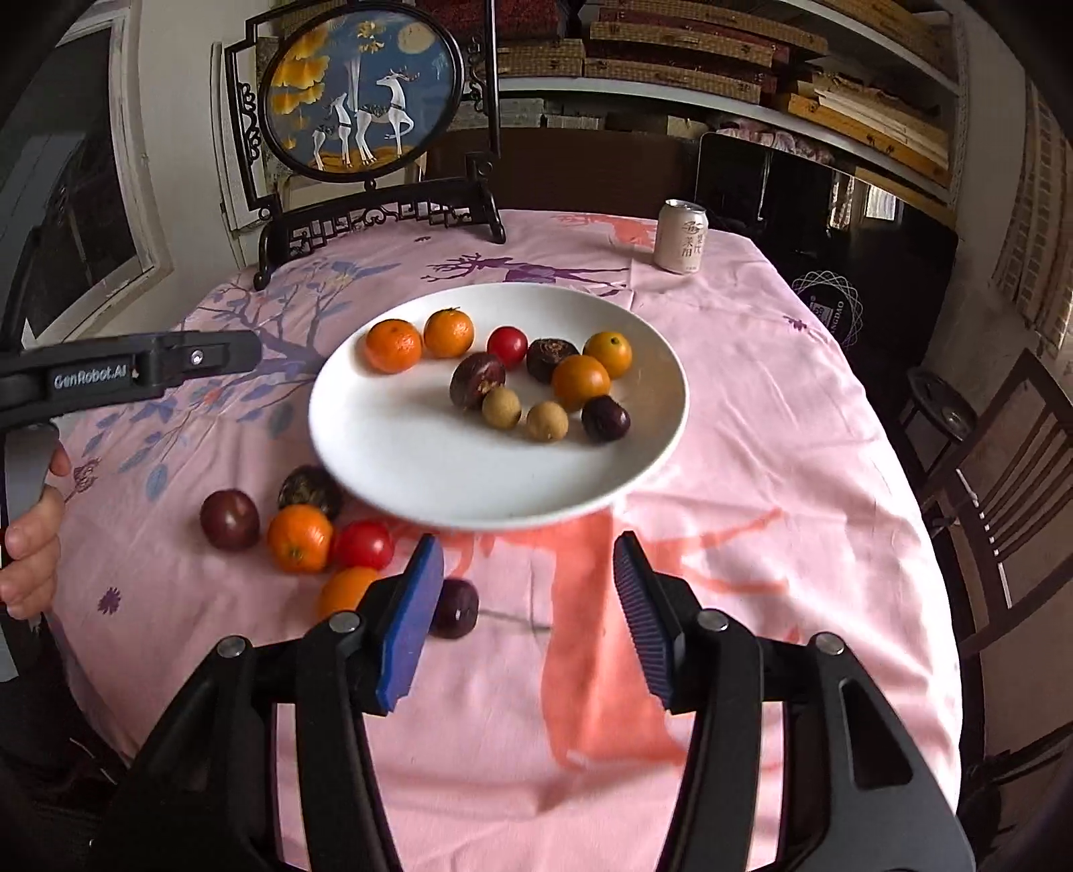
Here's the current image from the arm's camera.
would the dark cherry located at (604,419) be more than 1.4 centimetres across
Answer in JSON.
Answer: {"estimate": true}
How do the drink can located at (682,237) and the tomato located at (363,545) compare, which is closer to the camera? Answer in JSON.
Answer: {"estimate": "tomato"}
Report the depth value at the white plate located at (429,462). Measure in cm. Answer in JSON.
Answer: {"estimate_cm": 24.9}
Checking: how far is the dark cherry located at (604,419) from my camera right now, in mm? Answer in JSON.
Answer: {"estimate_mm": 245}
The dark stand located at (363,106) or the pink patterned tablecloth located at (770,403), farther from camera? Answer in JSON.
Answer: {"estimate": "dark stand"}
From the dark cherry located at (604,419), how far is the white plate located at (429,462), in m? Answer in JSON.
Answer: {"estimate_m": 0.110}
